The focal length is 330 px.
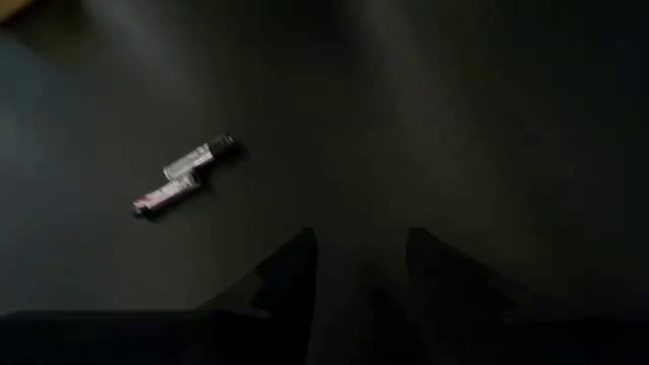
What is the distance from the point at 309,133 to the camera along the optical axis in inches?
6.61

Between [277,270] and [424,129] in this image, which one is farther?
[424,129]

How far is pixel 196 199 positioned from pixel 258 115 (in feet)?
0.19

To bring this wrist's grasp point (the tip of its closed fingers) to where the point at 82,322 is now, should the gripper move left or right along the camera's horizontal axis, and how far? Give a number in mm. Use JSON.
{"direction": "left", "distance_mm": 37}

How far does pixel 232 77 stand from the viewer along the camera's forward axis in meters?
0.20

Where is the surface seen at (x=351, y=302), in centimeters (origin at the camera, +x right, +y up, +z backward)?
(1.0, -4.8, -13.5)

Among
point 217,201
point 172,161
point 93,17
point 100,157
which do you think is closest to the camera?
point 217,201

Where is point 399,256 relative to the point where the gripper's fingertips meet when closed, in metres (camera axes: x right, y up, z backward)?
(0.019, -0.010, -0.024)

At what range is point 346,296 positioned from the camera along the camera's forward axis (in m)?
0.14

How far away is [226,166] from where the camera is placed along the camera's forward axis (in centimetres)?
18.0

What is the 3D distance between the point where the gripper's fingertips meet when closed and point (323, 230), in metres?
0.04

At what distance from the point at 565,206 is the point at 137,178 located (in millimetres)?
222

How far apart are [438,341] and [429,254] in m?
0.02

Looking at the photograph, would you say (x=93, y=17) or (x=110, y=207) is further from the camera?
(x=93, y=17)

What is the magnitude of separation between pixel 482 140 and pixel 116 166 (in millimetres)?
219

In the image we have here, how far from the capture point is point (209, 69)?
0.21 metres

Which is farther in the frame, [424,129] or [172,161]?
[172,161]

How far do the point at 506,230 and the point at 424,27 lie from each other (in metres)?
0.10

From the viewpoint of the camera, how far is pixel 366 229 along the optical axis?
0.14m

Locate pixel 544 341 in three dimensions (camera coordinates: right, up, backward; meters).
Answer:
(0.030, -0.021, -0.044)

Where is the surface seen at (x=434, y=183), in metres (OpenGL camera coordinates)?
(0.045, 0.001, -0.138)

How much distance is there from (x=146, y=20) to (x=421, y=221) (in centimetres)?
26.0

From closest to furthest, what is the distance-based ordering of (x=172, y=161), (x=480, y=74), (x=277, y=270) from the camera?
(x=277, y=270) < (x=480, y=74) < (x=172, y=161)

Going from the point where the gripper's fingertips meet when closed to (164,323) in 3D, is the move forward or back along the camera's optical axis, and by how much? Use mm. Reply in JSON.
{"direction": "back", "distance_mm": 74}

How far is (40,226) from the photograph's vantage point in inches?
8.85

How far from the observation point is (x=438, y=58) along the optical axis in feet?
0.51

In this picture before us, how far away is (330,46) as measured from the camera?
18.1cm
